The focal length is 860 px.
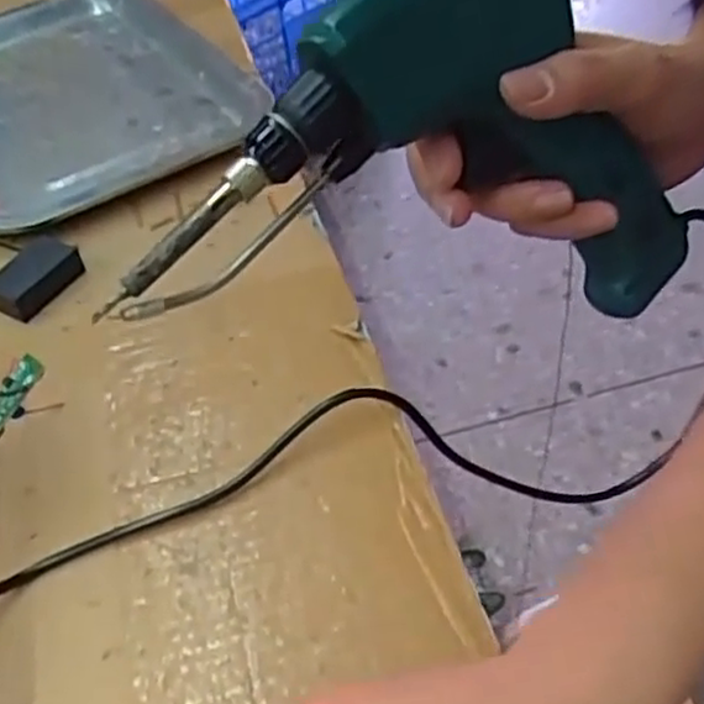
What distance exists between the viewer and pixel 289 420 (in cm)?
39.3

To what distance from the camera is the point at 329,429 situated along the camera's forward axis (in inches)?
15.05

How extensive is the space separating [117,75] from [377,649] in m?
0.48

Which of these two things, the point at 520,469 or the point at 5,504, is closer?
the point at 5,504

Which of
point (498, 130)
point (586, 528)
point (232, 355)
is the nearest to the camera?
point (498, 130)

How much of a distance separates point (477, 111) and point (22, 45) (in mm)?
544

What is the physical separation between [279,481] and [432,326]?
4.001 feet

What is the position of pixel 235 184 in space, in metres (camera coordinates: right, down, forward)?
(-0.035, -0.051, 0.255)

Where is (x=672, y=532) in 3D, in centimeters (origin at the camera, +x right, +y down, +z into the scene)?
(11.0, 6.2, 30.7)

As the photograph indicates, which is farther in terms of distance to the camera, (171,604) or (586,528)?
(586,528)

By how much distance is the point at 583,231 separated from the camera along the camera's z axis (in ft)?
1.03

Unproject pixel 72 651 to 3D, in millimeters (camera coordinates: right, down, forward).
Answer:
(-106, 113, 323)

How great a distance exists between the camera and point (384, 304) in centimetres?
164.6

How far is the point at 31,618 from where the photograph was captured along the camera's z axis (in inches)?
13.18

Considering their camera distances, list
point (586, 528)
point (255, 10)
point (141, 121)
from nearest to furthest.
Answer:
point (141, 121), point (586, 528), point (255, 10)

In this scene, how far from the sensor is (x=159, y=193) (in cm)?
51.6

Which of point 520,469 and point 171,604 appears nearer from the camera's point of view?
point 171,604

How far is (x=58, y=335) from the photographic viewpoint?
1.454ft

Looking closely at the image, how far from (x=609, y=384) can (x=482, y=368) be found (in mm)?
215

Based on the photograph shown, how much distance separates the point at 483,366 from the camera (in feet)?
4.99

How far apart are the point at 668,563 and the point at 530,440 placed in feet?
3.60

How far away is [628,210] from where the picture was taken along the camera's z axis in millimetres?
329

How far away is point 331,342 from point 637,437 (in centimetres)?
104.1
